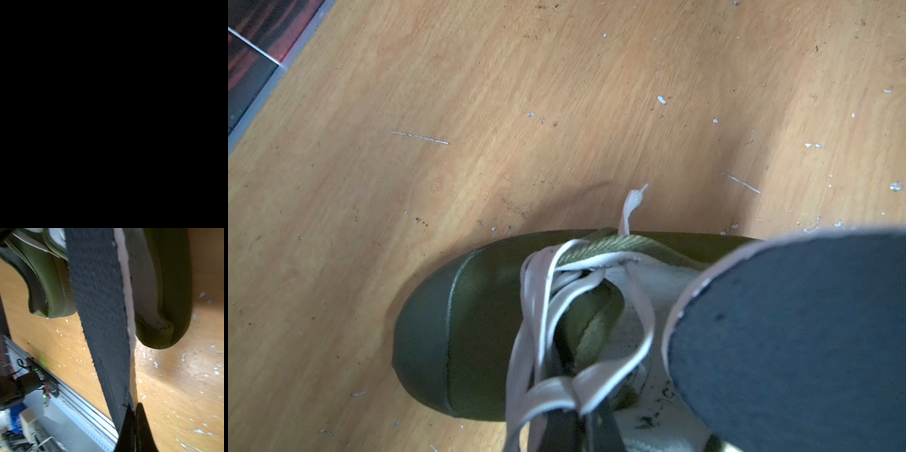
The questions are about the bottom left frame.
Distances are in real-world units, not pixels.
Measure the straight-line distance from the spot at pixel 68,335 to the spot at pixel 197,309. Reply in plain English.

Straight-line distance, the spot at pixel 68,335 to the spot at pixel 197,309: 29 cm.

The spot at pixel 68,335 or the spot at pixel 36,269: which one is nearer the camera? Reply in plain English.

Comparing the spot at pixel 68,335 and the spot at pixel 36,269, the smaller distance from the camera belongs to the spot at pixel 36,269.

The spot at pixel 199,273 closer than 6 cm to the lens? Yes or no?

No.

